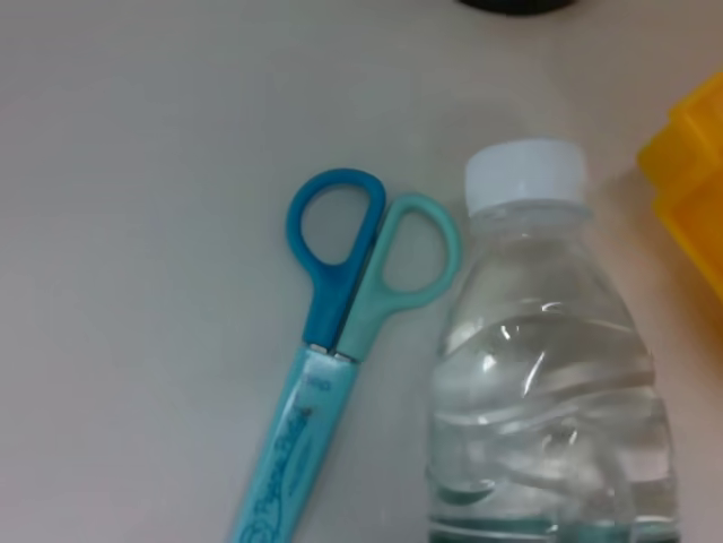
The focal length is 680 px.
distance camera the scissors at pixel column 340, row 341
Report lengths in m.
0.196
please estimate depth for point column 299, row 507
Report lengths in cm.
18.9
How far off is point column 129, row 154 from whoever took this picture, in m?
0.208
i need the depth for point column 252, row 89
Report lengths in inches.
8.5
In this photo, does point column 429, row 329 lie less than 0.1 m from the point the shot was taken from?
No.
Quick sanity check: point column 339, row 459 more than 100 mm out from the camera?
Yes.
